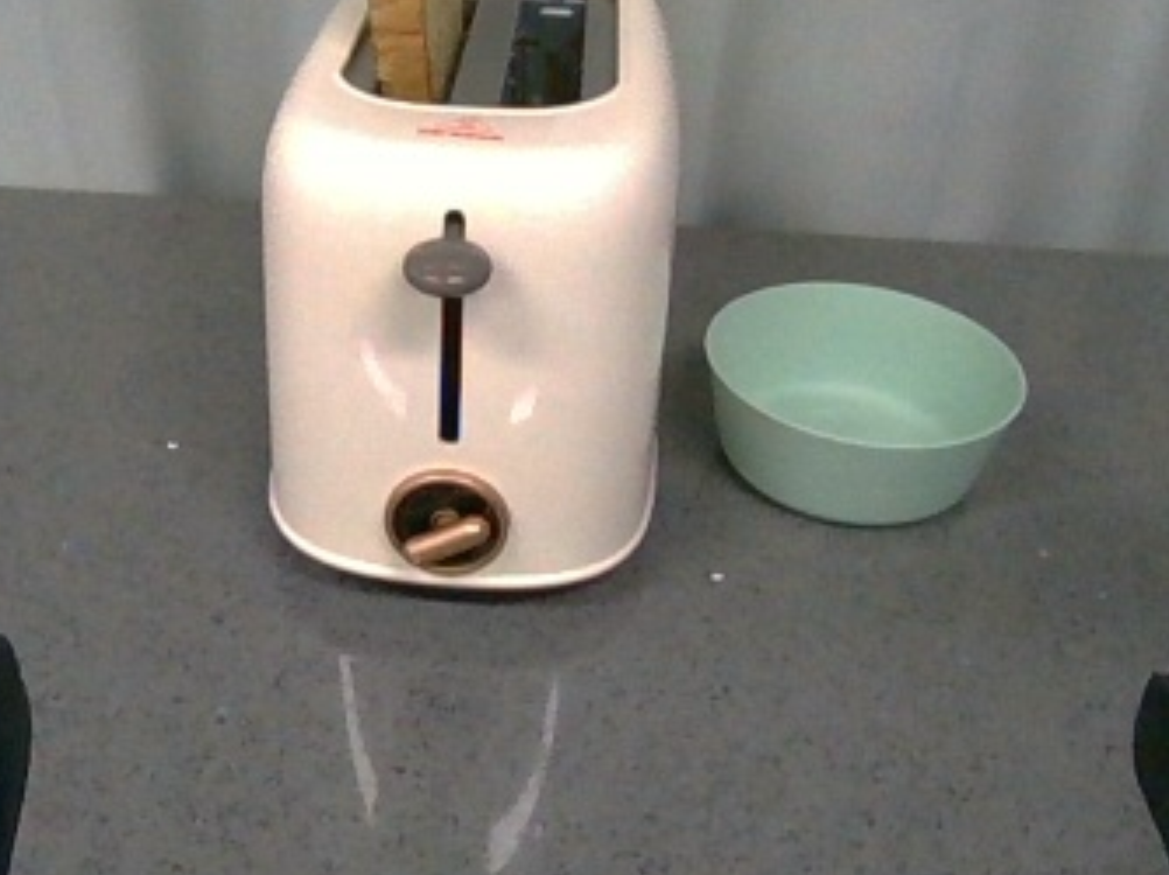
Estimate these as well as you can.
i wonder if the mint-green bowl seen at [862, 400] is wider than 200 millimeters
No.

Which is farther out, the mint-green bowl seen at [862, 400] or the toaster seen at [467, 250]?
It would be the mint-green bowl.

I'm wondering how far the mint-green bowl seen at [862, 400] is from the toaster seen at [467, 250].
Best guess: 26.2 centimeters.

